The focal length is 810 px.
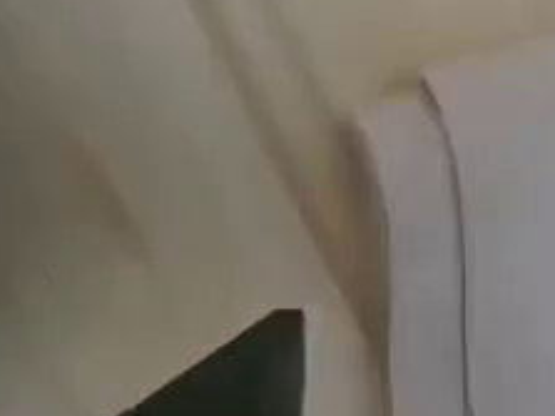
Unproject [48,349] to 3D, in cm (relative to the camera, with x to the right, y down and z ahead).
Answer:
(-3.5, 2.2, 13.1)

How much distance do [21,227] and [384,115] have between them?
5.9 centimetres

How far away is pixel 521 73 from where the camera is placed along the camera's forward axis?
0.135 meters

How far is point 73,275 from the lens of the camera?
13.1 centimetres

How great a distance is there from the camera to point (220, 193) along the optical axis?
133 millimetres

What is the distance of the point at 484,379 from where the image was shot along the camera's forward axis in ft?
0.474

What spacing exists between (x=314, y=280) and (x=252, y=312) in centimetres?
1.2

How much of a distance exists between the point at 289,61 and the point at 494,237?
4.6 centimetres

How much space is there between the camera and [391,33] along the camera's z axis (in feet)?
0.437

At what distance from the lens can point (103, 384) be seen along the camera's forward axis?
0.440ft

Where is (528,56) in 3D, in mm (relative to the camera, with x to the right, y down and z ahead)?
(44, -26, 136)

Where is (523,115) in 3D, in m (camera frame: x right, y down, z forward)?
(0.042, -0.016, 0.134)

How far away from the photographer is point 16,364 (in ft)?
0.428

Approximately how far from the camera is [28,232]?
0.128 metres

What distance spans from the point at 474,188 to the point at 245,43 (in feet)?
0.146

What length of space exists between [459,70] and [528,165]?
21mm

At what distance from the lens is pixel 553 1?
13.7 cm
